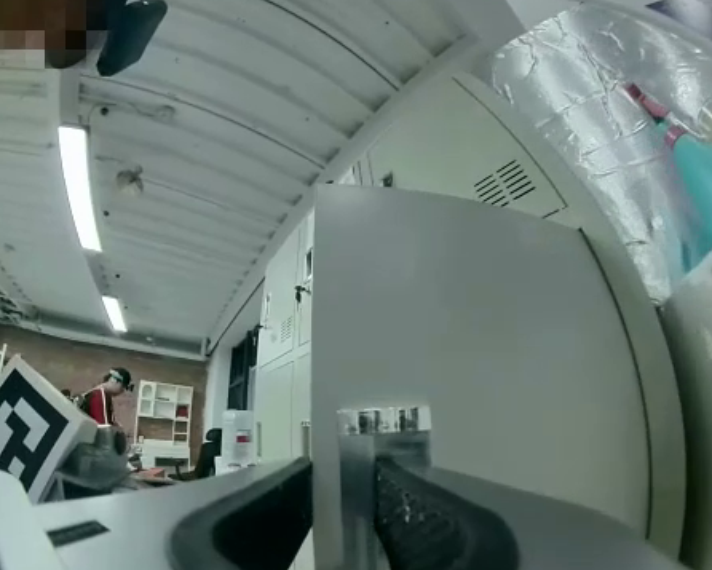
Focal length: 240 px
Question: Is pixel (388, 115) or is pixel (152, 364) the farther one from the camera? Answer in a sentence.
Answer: It would be pixel (152, 364).

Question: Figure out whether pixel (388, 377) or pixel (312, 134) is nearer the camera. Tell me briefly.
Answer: Pixel (388, 377), I think.

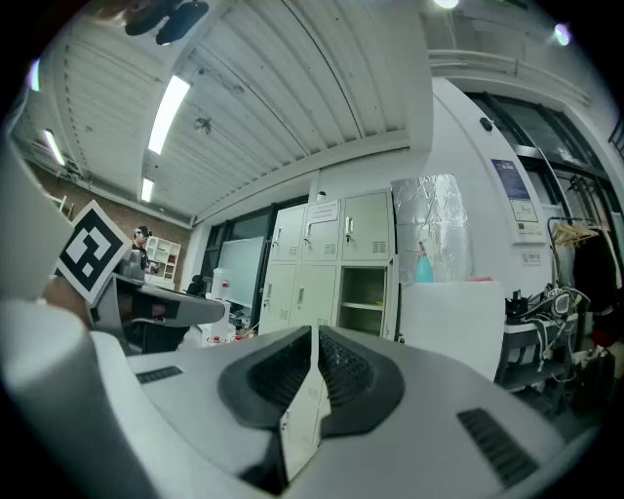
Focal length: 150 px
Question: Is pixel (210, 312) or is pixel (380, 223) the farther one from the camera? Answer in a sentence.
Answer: It would be pixel (380, 223).

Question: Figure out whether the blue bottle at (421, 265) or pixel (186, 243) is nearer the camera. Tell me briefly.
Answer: The blue bottle at (421, 265), I think.

